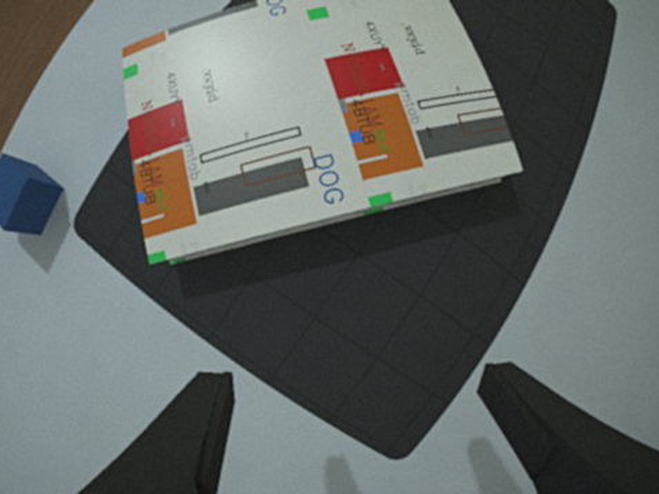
Q1. Kindly provide the distance between the block at pixel (21, 195) and the spot at pixel (299, 479). Report lengths in millimeters.
A1. Approx. 210 millimetres

Q2. Please compute the straight-line distance between the spot at pixel (37, 327) and the book at pixel (304, 120). Report lengths in millimeters.
A2. Approx. 194 millimetres

Q3. Depth check: is the book at pixel (304, 120) in front of the spot at pixel (516, 199) from the camera's point of view? (Y/N)
A3. Y

